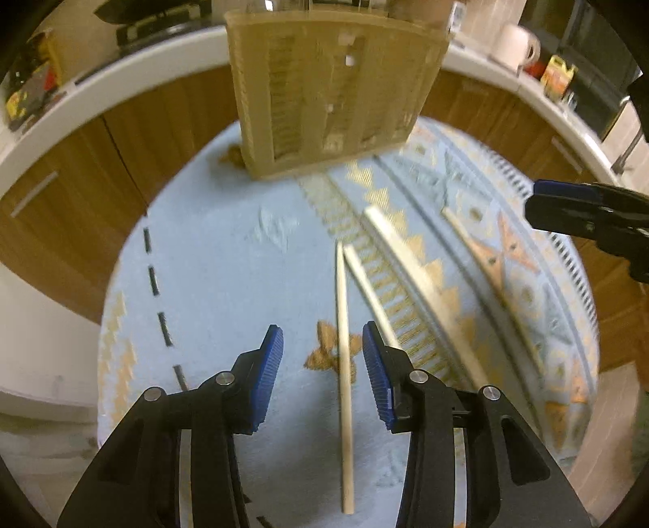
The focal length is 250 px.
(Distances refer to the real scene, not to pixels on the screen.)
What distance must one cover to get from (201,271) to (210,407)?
0.13 m

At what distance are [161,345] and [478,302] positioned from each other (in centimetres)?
25.1

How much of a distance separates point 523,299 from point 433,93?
51.2 cm

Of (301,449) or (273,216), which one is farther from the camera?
(273,216)

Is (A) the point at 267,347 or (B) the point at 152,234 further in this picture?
(B) the point at 152,234

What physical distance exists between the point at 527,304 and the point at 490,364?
3.34 inches

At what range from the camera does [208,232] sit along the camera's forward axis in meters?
0.18

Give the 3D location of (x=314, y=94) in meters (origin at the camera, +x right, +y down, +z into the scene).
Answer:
(-0.007, -0.127, 0.150)

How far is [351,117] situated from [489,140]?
0.87 metres

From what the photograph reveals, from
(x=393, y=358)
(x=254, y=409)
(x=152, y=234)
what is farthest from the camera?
(x=152, y=234)

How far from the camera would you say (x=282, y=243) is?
18.7 cm

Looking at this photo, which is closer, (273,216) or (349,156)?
(273,216)

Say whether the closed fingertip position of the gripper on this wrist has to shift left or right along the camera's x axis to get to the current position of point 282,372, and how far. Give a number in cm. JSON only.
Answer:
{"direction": "left", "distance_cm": 2.6}

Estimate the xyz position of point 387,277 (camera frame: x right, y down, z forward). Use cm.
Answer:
(4.7, 0.6, 18.3)

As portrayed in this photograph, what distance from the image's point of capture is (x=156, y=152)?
29.2 cm

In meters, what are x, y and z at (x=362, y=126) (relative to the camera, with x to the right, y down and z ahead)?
(0.034, -0.129, 0.198)

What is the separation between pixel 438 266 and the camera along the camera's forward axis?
0.629ft

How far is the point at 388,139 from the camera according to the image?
232 mm

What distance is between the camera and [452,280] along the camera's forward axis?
188 mm

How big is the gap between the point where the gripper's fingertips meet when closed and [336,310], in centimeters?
4.0

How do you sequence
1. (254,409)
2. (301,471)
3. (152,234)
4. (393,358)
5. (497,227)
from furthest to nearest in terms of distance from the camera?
(497,227), (152,234), (301,471), (393,358), (254,409)

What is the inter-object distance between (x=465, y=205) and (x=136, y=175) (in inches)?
18.49

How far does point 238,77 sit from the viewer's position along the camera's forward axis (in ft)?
0.41

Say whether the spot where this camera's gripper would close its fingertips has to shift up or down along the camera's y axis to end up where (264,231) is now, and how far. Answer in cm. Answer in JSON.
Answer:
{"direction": "up", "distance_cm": 6.4}

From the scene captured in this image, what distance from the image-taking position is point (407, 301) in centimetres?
17.7

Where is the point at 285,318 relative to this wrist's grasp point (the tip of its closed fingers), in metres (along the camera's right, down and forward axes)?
(-0.026, -0.002, 0.033)

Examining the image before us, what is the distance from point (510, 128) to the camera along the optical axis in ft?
1.93
